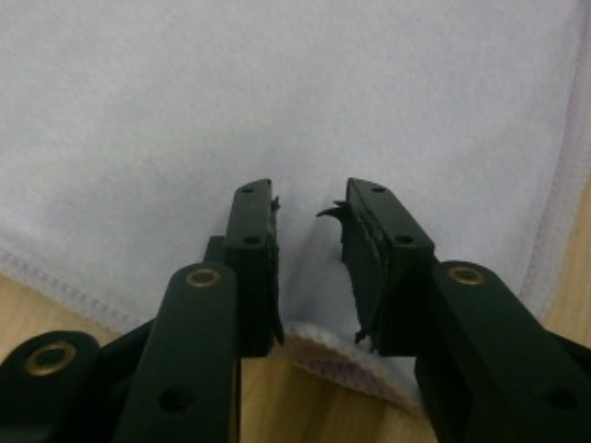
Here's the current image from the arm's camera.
The spot at pixel <533, 51> is how far from the camera in millimetres?
Answer:
approximately 149 millimetres
What is the depth value of the spot at pixel <537, 187> in millimetres?
Answer:
approximately 129 millimetres
Not the pixel distance, the real one: how far is the spot at pixel <537, 187> from the spot at pixel <455, 423> in millimetres?
Answer:
approximately 92 millimetres
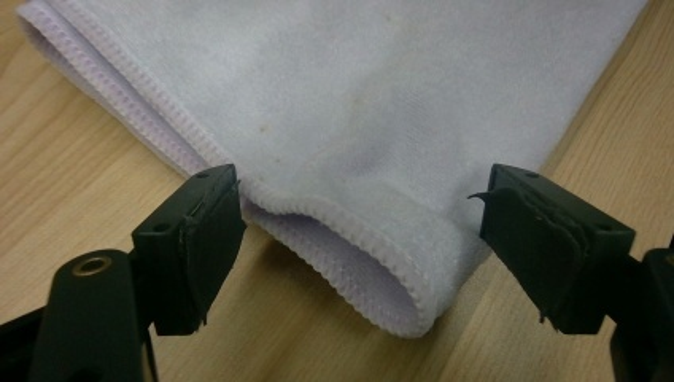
The spot at pixel <452, 249> is how far from the camera in millimetres?
Answer:
approximately 87 millimetres
What is the depth value of the spot at pixel <21, 260> in millimetres?
Answer:
approximately 110 millimetres
Not the pixel distance, the real one: how far is the spot at pixel <21, 260> from the spot at pixel <210, 123> in millimetres?
Answer:
approximately 76 millimetres
